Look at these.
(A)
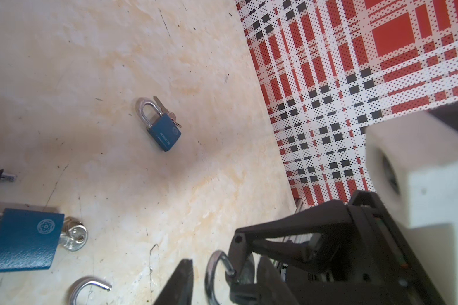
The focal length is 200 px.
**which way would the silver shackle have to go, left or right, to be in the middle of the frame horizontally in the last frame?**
Right.

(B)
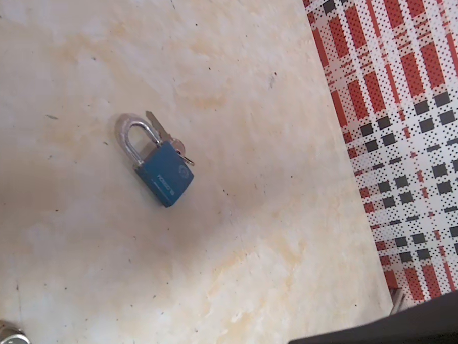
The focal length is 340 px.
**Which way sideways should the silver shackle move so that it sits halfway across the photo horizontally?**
Right.

